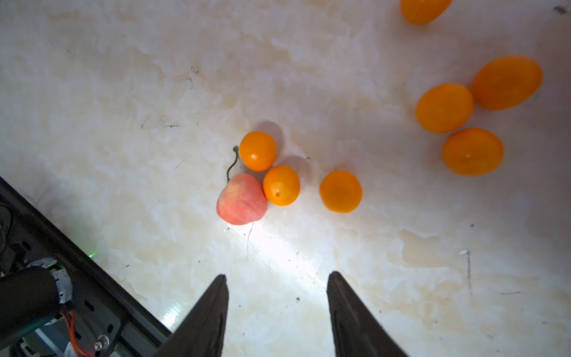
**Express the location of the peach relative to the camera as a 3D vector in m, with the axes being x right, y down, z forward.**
(-0.028, 0.023, 0.156)

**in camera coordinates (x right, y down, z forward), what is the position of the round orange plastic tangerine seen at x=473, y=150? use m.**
(0.132, -0.012, 0.135)

